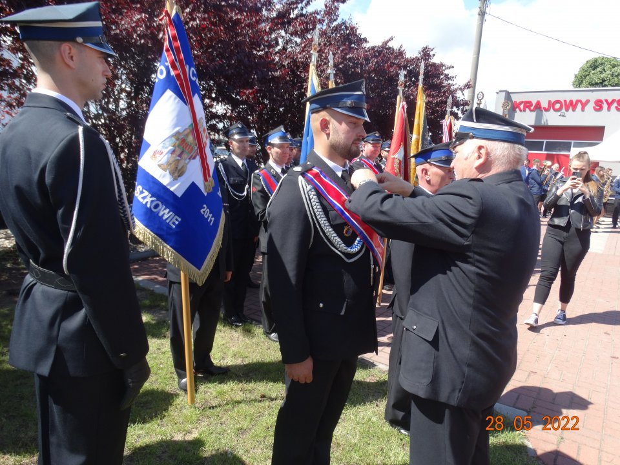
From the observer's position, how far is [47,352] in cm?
159

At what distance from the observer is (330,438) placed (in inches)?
94.8

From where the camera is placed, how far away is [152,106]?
8.29 feet

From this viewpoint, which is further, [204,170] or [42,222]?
[204,170]

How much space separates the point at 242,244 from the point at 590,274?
7446 mm

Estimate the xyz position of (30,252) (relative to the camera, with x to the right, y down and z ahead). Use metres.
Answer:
(-1.10, 0.08, 1.63)

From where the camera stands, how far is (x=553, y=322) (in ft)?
18.8

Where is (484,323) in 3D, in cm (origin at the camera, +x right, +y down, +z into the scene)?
(75, 39, 178)

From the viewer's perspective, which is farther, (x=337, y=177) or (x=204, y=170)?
(x=204, y=170)

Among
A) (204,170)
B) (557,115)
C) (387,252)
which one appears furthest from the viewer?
(557,115)

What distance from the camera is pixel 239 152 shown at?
5.48 meters

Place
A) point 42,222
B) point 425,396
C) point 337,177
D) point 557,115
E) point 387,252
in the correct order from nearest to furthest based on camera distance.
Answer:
point 42,222 → point 425,396 → point 337,177 → point 387,252 → point 557,115

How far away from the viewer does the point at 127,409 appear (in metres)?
1.83

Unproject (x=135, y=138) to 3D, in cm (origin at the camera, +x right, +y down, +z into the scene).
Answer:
(-309, -167, 734)

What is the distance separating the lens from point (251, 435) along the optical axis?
3025 millimetres

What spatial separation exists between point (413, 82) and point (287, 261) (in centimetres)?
1104

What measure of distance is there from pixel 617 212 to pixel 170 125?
60.6 feet

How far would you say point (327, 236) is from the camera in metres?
2.09

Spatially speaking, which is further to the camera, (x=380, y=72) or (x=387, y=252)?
(x=380, y=72)

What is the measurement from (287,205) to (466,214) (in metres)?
0.84

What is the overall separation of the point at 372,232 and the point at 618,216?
18.5m

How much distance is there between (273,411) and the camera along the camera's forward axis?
3.34m

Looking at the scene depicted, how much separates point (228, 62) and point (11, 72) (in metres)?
2.99
